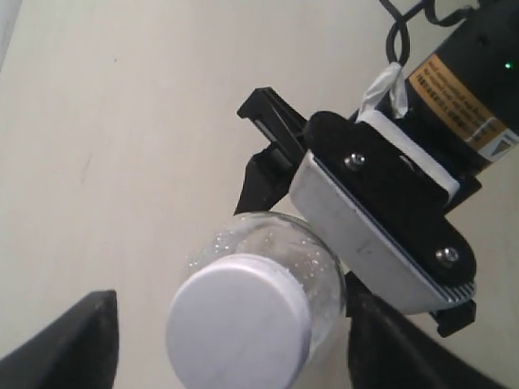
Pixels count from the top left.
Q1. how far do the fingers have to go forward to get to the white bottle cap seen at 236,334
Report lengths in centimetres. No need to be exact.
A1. 1 centimetre

